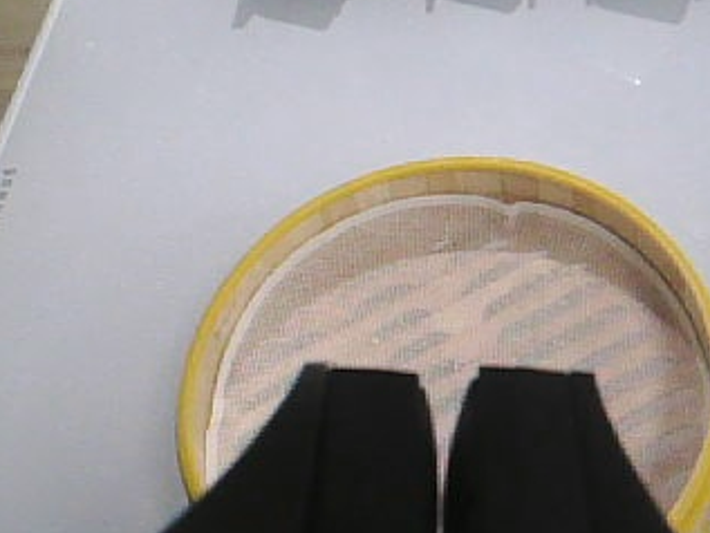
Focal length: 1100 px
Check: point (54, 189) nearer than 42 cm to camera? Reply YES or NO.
NO.
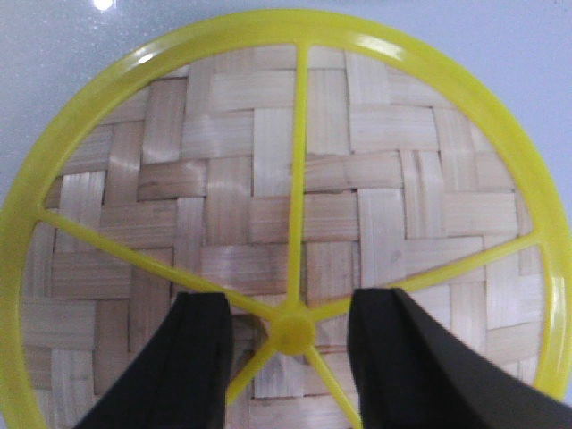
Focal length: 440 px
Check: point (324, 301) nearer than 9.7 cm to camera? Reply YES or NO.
NO.
